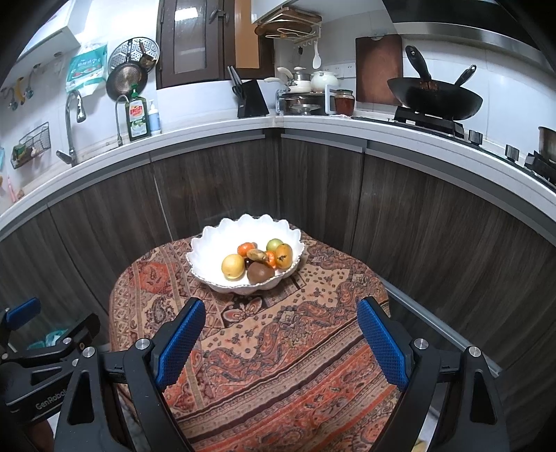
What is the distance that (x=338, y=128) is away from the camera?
466mm

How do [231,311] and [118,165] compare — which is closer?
[231,311]

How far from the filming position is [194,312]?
0.096 m

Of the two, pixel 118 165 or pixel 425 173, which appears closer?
pixel 425 173

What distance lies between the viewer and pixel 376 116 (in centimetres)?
86.7

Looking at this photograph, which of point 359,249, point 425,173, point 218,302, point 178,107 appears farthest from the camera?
point 178,107

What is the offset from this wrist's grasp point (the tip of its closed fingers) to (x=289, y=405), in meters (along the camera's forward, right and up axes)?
(0.128, 0.013, -0.219)

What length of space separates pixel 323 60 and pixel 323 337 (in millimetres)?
1379

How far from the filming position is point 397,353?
64 mm

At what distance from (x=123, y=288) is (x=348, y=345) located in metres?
0.560

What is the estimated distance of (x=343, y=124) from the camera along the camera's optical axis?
1.466ft

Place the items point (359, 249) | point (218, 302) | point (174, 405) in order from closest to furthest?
point (174, 405), point (218, 302), point (359, 249)

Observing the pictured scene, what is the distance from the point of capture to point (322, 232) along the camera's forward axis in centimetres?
69.7

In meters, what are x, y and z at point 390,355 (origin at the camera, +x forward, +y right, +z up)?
(0.069, 0.044, -0.047)

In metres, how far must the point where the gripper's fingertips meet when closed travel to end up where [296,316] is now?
0.303

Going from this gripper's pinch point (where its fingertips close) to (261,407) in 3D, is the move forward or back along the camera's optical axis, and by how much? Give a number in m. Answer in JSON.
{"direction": "forward", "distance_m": 0.124}

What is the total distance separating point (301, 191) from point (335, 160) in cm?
20.4

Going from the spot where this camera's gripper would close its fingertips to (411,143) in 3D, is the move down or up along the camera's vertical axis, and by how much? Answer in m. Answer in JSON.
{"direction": "up", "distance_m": 0.221}

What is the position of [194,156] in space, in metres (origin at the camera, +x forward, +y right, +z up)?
(0.600, -0.273, 0.258)

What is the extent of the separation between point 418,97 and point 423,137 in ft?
0.868

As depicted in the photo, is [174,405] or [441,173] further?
[441,173]

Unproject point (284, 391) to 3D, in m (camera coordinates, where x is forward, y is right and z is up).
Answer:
(0.277, 0.005, -0.240)

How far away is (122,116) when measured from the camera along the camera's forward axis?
2.315ft

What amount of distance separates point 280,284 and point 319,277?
93 mm

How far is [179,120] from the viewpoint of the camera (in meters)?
0.926

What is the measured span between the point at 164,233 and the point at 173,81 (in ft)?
2.859

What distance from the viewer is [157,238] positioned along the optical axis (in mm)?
648
